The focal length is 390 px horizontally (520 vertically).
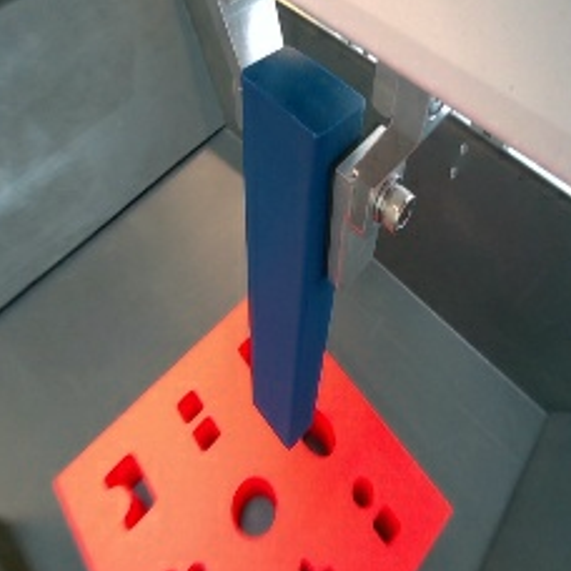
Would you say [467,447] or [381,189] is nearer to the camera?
[381,189]

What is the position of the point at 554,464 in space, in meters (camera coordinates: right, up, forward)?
(0.247, -0.123, 0.348)

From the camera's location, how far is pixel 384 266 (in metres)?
0.47

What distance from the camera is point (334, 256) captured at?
0.424 ft

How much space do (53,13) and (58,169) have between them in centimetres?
13.8

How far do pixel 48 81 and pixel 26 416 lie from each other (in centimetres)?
29.1

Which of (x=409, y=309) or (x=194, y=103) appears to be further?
(x=194, y=103)

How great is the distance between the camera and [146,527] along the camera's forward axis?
0.987ft

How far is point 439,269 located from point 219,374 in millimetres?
249

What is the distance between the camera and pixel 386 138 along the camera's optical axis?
11.1 cm

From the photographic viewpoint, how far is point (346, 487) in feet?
1.03

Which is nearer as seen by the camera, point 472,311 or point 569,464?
point 569,464

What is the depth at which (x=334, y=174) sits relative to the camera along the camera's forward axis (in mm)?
116

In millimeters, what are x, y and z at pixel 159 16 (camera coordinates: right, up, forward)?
(-170, 271, 531)

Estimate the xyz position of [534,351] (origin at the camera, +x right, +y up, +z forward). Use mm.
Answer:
(247, -49, 380)

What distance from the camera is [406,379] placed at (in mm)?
408

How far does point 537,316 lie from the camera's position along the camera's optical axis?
36.7 cm

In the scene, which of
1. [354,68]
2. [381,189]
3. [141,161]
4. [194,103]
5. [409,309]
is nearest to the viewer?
[381,189]

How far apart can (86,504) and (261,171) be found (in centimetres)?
28.5

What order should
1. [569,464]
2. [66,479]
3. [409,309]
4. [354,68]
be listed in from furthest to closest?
[409,309] > [354,68] > [569,464] > [66,479]

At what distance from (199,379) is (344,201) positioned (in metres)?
0.27

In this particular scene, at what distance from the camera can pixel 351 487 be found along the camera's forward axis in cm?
31.4

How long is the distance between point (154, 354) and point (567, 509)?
1.314 ft
